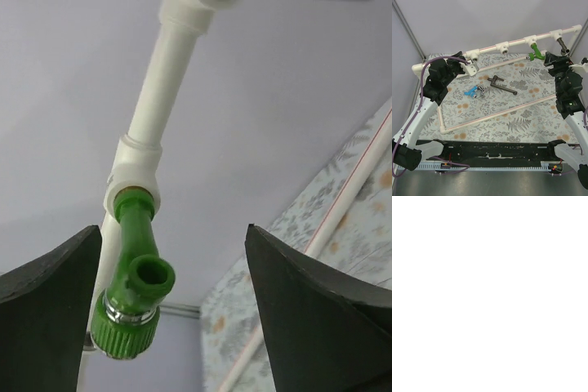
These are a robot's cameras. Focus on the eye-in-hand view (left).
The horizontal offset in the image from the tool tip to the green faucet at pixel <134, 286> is 1.7cm to the left.
